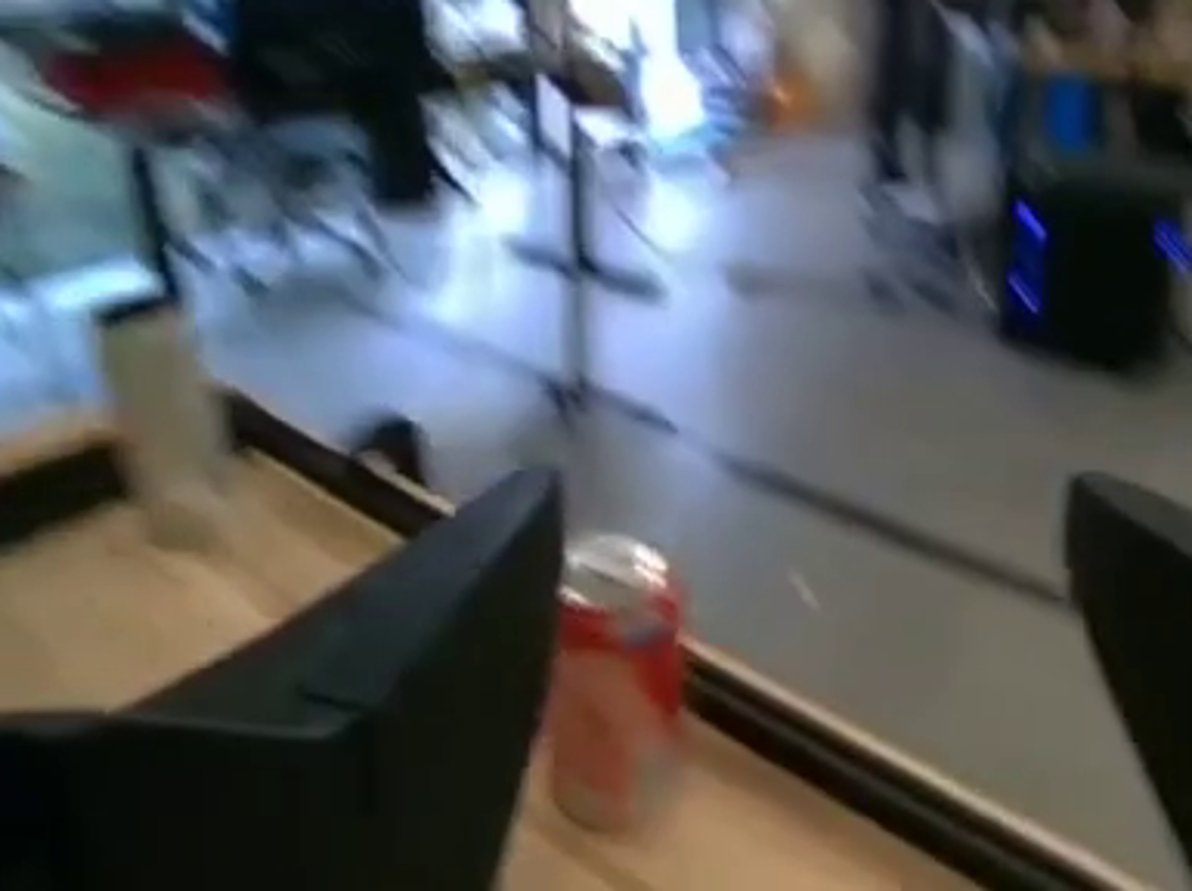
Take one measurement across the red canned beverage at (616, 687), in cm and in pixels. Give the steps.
Physical span ~ 13.3 cm
Endpoints: (616, 536), (616, 830)
Span in pixels = 830 - 536 = 294 px
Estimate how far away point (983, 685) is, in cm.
176.9
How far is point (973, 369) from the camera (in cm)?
303.5
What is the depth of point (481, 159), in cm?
435.5
